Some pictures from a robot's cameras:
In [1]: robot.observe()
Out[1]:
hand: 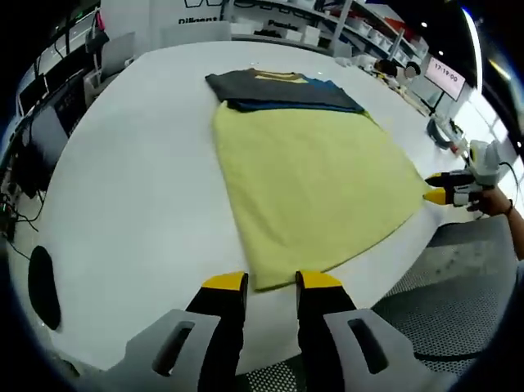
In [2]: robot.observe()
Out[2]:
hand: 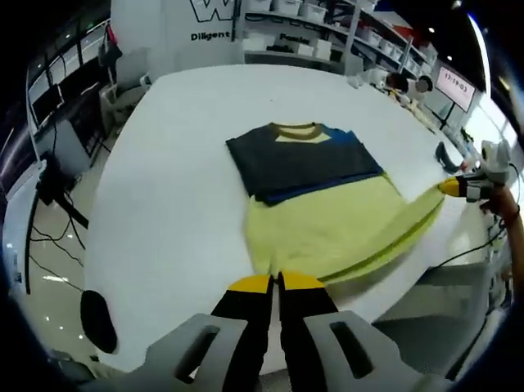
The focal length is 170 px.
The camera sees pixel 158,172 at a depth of 11.3 inches.
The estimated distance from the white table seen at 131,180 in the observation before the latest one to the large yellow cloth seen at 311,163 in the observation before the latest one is 8.1 inches.
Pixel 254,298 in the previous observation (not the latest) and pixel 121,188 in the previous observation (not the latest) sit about 6.7 inches from each other.
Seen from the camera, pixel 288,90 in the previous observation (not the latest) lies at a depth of 11.6 inches.
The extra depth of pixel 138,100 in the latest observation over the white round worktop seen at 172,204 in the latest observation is 36.7 inches.
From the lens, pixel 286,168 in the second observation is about 12.1 inches away.
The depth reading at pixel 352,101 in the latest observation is 25.0 inches.
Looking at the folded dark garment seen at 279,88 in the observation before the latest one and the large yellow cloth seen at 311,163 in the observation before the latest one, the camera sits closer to the large yellow cloth.
